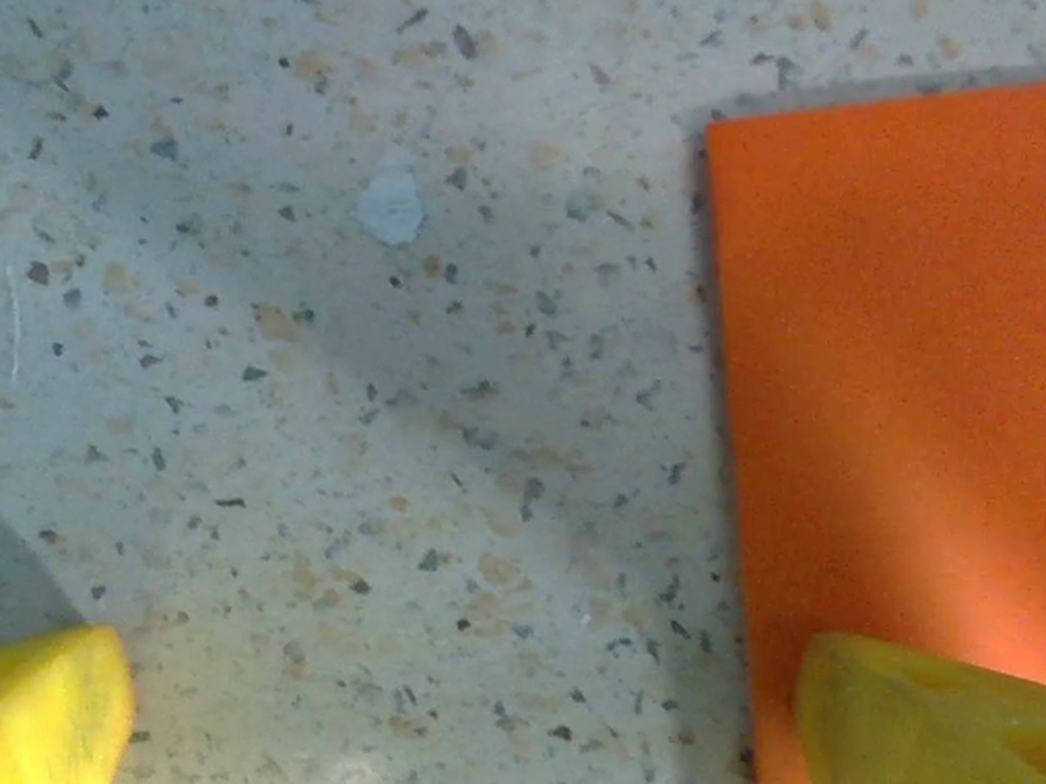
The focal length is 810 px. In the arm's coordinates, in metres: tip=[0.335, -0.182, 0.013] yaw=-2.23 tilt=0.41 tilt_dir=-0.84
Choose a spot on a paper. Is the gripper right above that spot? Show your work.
Paper: pixel (910, 362)
Where the gripper would land: (454, 667)
Offset right in the image ~ 0.054 m
Offset up in the image ~ 0.037 m
Image right, in the arm's axes = (cos(yaw), sin(yaw)) = (cos(-2.23), sin(-2.23)) = (-0.612, -0.790)
Image up, in the arm's axes = (-sin(yaw), cos(yaw)) = (0.790, -0.612)
Move = offset right * image right + offset up * image up = 0.054 * (-0.612, -0.790) + 0.037 * (0.790, -0.612) = (-0.004, -0.065) m
Target = tip + move = (0.335, -0.182) + (-0.004, -0.065) = (0.331, -0.247) m
Distance to move = sqrt((-0.004)**2 + (-0.065)**2) = 0.065 m
Lined up (within 0.02 m)? 0.065 >= 0.02, so no
